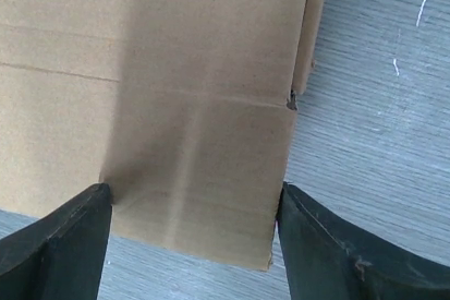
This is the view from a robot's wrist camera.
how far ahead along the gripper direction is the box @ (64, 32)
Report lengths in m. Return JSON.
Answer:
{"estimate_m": 0.030}
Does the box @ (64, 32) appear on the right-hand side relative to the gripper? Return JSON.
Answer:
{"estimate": false}
